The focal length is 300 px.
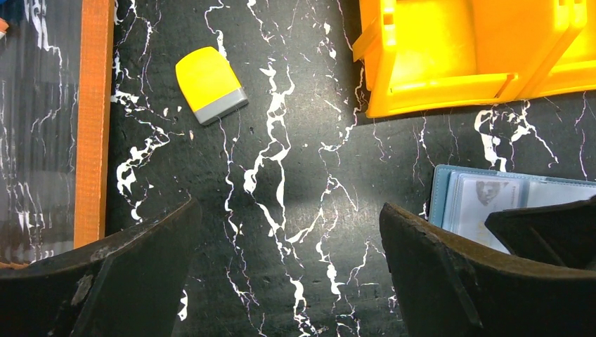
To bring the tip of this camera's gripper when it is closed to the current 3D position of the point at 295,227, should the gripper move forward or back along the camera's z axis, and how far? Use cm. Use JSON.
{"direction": "forward", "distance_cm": 12.1}

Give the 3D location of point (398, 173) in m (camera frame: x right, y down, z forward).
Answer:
(0.095, 0.001, 0.272)

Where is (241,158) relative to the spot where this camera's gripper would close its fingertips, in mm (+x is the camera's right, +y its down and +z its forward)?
(-42, -29, 114)

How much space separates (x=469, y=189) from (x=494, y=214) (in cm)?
4.7

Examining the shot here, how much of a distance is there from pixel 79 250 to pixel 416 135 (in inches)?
10.14

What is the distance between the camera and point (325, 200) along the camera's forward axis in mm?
271

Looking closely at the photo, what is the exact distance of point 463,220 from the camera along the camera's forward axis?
267mm

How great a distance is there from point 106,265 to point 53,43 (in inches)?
10.26

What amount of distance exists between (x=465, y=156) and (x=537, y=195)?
7.0cm

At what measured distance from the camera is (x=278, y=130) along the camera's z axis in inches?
10.37

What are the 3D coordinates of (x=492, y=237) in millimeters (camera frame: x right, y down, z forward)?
(179, 59, 270)

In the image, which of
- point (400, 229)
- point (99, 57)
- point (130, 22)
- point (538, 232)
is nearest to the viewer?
point (400, 229)

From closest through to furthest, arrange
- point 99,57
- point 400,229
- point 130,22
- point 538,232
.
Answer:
point 400,229 → point 538,232 → point 99,57 → point 130,22

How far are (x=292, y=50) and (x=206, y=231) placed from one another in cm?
17.3

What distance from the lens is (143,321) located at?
0.311 feet

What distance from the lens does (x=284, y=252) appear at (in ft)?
0.893

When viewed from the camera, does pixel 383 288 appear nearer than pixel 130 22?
No

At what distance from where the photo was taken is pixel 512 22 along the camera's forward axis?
222 mm

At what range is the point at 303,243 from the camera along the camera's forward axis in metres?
0.272

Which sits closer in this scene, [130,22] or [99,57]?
[99,57]

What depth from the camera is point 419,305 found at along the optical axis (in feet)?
0.341

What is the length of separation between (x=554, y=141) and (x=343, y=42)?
0.712 ft

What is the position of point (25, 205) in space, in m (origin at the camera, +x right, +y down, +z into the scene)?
(-0.227, 0.029, 0.255)

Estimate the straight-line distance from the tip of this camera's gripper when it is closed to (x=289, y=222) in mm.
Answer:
124

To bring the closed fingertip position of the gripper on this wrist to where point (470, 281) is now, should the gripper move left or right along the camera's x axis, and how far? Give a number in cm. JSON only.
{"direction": "right", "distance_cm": 4.6}

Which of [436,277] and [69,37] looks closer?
[436,277]

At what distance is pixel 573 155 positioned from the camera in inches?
11.04
